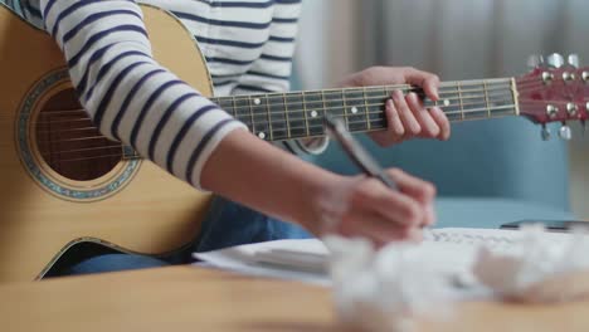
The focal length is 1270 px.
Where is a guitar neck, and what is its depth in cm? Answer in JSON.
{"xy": [363, 106], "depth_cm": 149.2}
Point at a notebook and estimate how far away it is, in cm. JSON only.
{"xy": [315, 254], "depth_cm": 108.4}
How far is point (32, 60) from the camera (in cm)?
143.2
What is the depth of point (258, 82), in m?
1.712
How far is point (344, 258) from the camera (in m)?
0.884
